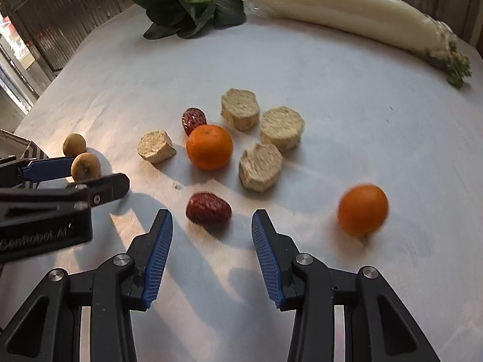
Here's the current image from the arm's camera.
Input: Suppose the small orange at [362, 209] gets carried past the red date to its far side. Would it go right or left across the image?
Output: left
Input: If a cord tied at the lens exactly reached the larger orange at [209, 147], would it be too short for the small orange at [362, 209]?
Output: no
Input: To correct an aim that landed on the red date when the small orange at [362, 209] was the target, which way in the image should it move, right or left?
Output: right
Input: Scanning this photo from top to bottom, which of the larger orange at [209, 147] or the red date do you reach last?
Output: the red date
Input: With focus locked on the small orange at [362, 209], does the larger orange at [209, 147] sit in front of the focus or behind the focus?
Output: behind the focus
